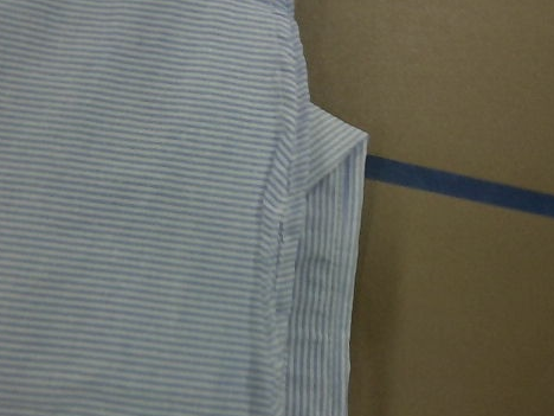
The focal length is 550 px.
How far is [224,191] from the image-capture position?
0.194 meters

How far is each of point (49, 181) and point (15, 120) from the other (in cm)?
2.5

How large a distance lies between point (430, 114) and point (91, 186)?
13.3 cm

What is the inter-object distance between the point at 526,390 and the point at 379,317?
0.213 ft

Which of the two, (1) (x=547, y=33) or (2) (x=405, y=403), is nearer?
(2) (x=405, y=403)

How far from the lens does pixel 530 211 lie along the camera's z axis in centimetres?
21.9

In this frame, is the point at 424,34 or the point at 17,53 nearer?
the point at 17,53

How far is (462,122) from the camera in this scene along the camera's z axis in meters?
0.222

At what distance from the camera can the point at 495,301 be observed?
0.698 ft

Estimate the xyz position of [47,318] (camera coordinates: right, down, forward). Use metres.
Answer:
(-0.074, 0.036, 0.181)

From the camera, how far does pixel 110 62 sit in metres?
0.196

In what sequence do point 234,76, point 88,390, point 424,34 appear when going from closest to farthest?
point 88,390, point 234,76, point 424,34

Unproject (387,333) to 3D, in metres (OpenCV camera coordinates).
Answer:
(0.042, 0.047, 0.205)

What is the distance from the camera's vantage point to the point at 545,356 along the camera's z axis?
0.213 metres

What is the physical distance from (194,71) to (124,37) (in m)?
0.028

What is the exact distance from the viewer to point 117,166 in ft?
0.627

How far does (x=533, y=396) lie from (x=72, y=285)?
17.5cm

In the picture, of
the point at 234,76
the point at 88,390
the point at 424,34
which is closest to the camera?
the point at 88,390

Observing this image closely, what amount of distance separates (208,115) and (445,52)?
104mm

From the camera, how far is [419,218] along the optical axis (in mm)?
213

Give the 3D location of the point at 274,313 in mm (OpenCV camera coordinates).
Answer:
(-1, 36, 190)

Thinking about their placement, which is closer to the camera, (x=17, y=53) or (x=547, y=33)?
(x=17, y=53)

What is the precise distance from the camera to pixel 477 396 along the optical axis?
0.678 feet
